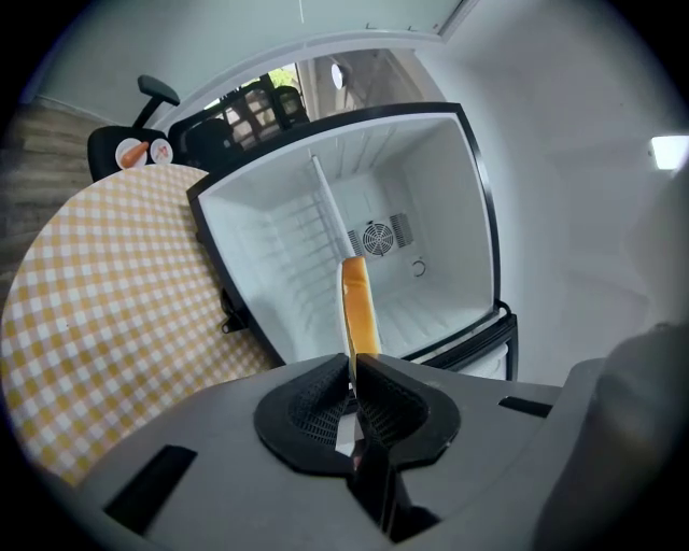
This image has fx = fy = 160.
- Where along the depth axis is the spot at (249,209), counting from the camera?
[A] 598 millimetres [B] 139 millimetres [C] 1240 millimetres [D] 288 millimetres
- D
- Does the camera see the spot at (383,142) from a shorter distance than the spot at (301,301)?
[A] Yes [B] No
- A
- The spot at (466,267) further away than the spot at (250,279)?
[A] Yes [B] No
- A
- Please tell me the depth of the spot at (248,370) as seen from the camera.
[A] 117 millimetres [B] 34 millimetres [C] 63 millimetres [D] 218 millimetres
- D
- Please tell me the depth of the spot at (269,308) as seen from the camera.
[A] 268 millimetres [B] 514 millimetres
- A
